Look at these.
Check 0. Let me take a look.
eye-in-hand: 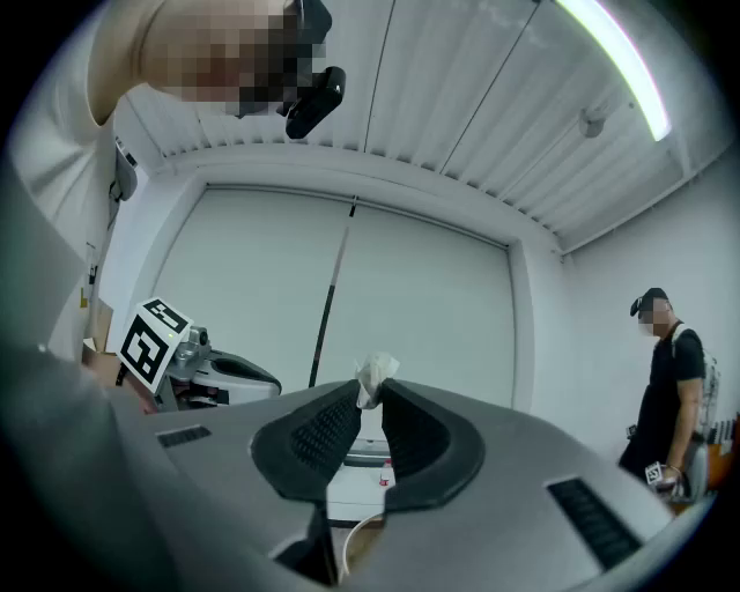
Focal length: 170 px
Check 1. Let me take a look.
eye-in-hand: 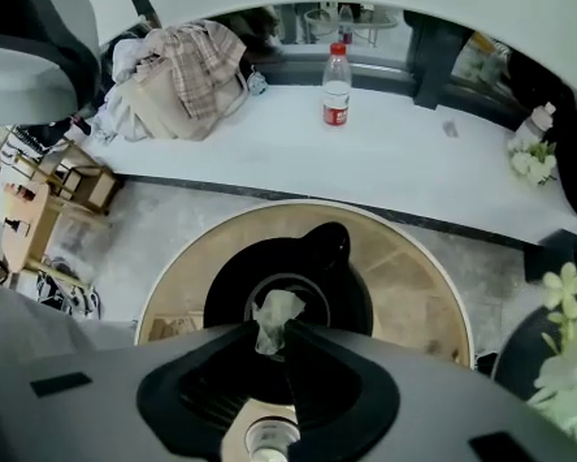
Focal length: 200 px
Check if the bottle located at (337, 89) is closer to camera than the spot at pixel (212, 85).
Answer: yes
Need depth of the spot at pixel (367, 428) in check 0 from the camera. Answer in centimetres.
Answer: 106 cm
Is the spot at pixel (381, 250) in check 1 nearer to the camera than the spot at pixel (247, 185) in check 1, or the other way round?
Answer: the spot at pixel (381, 250) in check 1
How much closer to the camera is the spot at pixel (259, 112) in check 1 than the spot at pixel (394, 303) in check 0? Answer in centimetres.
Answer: 77 cm
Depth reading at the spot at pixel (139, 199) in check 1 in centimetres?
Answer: 101 cm
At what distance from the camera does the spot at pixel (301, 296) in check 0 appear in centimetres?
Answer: 126 cm
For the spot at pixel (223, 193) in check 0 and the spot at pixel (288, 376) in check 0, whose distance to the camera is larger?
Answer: the spot at pixel (223, 193) in check 0
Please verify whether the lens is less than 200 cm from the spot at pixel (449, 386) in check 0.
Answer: yes
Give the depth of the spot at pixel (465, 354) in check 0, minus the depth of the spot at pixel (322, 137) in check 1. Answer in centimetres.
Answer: 81 cm
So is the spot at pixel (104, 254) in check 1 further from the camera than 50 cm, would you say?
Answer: yes
